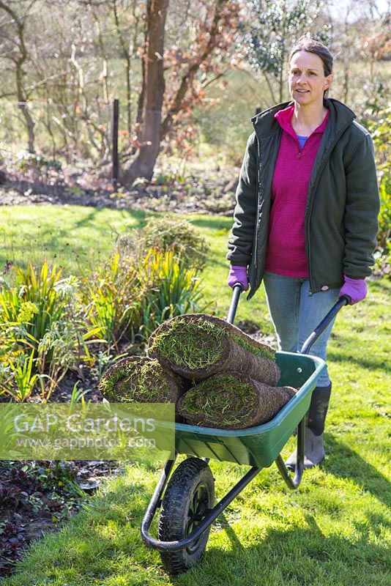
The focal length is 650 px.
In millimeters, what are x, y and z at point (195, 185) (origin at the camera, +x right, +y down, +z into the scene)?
(6, -1809, 11039)

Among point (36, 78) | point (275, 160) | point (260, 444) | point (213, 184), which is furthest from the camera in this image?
point (36, 78)

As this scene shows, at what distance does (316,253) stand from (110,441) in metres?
1.48

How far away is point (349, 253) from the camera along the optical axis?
2.91 metres

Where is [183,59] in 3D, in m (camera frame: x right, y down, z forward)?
(-0.21, -3.97, 11.14)

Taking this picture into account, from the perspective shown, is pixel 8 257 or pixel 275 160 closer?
pixel 275 160

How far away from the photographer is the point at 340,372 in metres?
4.57

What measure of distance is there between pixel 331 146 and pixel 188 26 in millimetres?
11461

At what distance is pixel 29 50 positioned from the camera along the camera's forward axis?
42.8 feet

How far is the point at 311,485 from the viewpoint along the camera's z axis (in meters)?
3.15

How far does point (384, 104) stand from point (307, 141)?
6445 millimetres

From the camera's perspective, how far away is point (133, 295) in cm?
438

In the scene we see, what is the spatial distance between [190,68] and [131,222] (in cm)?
453

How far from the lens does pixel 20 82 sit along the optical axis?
12484mm

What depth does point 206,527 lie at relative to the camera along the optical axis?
223cm

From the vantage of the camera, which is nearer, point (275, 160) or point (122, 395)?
point (122, 395)

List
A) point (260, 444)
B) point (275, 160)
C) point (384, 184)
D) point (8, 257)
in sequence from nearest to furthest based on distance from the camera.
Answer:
point (260, 444)
point (275, 160)
point (8, 257)
point (384, 184)

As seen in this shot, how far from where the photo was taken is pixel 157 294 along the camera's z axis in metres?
4.46

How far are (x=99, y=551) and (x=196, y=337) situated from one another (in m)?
0.98

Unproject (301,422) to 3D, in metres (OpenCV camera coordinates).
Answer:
(0.46, 0.57, 2.88)

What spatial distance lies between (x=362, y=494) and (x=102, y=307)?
6.51 ft

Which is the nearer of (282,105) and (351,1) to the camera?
(282,105)

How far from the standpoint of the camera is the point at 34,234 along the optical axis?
6949mm
